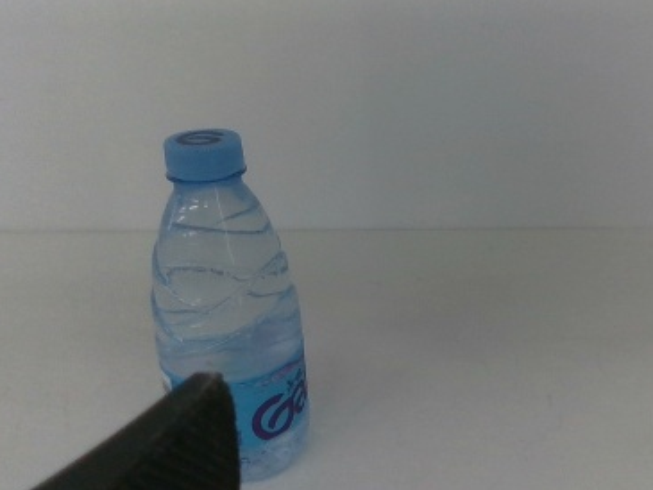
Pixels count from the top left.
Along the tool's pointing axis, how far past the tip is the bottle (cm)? 21.0 centimeters
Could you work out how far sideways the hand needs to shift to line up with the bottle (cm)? left by 9.8 centimeters
